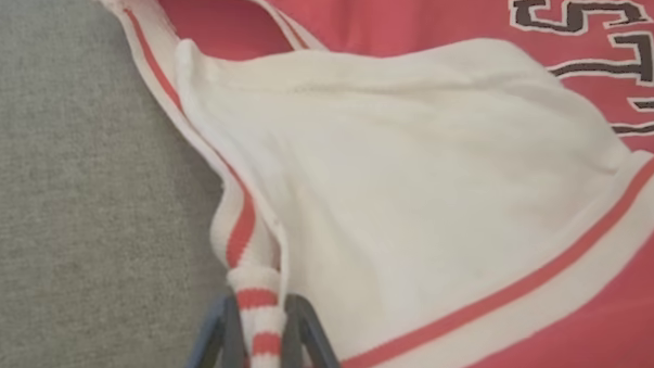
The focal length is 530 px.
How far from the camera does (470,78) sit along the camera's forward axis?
0.587ft

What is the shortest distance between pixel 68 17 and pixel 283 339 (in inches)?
6.08

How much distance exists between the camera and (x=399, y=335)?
122mm

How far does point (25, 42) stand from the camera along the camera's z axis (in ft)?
0.573

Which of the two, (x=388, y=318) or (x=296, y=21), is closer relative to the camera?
(x=388, y=318)

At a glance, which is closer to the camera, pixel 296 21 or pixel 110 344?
pixel 110 344

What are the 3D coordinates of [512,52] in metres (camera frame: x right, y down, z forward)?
(0.060, -0.042, 0.189)

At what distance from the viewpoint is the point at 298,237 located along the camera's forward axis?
0.415 feet

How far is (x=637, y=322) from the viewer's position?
0.132 m

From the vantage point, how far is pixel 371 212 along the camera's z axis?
14.5cm

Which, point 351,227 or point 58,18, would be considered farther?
point 58,18

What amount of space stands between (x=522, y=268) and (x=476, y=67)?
7.2cm

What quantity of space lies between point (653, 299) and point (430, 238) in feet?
0.183

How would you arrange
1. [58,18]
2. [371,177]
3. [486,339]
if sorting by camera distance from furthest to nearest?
[58,18]
[371,177]
[486,339]

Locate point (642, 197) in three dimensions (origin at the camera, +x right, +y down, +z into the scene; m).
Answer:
(0.088, 0.004, 0.161)

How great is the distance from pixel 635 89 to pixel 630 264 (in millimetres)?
97

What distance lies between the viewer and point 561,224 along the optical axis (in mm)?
153

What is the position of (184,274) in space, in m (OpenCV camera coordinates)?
(-0.039, 0.024, 0.141)

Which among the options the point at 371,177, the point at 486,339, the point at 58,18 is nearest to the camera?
the point at 486,339

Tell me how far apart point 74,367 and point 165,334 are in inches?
0.94

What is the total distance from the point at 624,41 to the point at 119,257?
8.39 inches

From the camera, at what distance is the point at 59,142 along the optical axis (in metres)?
0.154

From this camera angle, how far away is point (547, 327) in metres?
0.129
